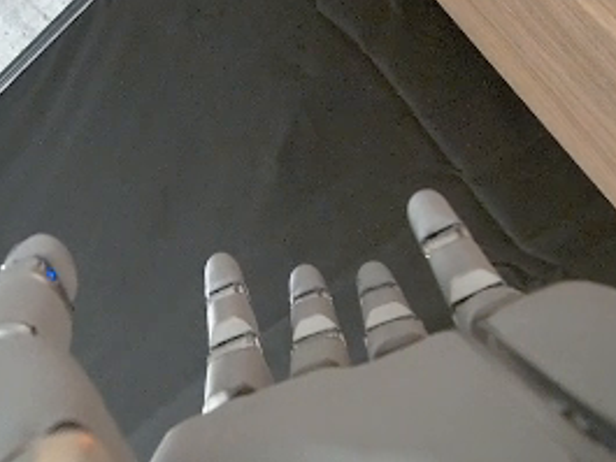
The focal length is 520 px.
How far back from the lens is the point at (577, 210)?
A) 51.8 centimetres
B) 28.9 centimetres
A) 51.8 centimetres
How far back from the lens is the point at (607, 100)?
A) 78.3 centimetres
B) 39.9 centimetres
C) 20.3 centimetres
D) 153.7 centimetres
B) 39.9 centimetres
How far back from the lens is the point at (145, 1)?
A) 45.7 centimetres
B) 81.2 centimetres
B) 81.2 centimetres
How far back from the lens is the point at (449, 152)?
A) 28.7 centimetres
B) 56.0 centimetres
B) 56.0 centimetres
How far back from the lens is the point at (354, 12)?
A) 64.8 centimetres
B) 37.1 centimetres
A) 64.8 centimetres
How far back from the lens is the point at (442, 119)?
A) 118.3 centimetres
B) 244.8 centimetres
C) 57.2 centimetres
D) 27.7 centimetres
C) 57.2 centimetres
